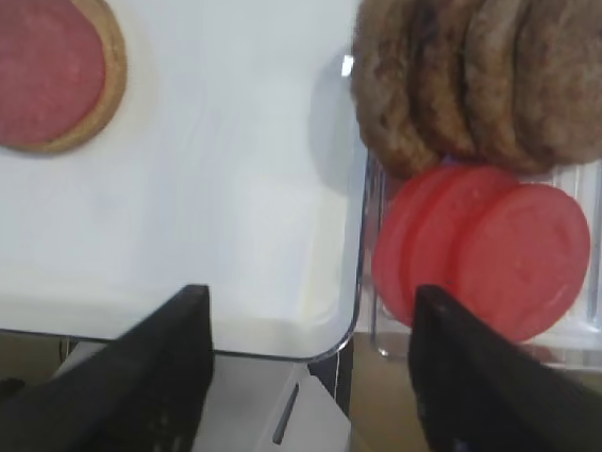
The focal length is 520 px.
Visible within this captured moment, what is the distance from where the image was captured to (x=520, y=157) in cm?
22.5

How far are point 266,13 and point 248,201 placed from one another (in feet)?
0.330

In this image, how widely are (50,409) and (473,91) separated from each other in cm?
19.2

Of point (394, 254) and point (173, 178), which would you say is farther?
point (173, 178)

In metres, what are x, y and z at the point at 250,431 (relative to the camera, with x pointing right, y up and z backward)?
(-0.069, -0.283, -0.726)

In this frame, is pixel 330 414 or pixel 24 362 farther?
pixel 24 362

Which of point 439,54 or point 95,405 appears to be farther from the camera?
point 439,54

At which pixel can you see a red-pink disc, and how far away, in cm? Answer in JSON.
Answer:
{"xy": [30, 63], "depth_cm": 26.6}

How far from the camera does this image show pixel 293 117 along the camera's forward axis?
0.278m

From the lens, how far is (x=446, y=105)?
21.2cm

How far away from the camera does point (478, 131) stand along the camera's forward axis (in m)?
0.219

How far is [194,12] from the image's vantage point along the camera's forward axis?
0.918 feet

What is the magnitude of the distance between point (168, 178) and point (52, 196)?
66mm

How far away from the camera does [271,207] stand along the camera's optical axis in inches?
11.13

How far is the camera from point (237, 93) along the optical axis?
28.0 centimetres

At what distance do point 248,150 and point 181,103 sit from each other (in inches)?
1.75

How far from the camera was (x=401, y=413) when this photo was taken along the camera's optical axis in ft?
3.796

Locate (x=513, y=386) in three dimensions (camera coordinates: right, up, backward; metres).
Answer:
(0.030, -0.023, -0.075)
